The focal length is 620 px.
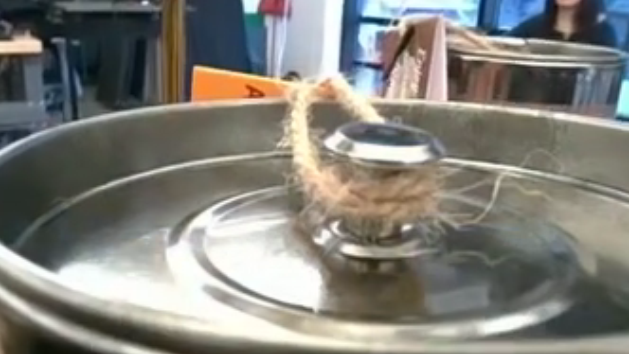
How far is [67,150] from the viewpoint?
0.358 ft

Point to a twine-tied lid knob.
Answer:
(372,158)

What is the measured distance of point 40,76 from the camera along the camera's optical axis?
289.1cm

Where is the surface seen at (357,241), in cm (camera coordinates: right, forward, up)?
(0.6, 9.4, -1.0)

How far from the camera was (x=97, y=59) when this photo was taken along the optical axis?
352.1cm

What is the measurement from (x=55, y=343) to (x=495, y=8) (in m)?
4.395

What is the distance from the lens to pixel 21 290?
0.053m

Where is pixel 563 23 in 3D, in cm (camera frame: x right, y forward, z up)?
(107.3, 277.8, 65.7)

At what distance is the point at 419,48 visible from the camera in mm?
207

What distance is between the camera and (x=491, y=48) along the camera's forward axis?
0.680ft

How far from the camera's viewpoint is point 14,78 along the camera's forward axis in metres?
2.842

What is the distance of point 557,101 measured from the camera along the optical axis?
201 mm
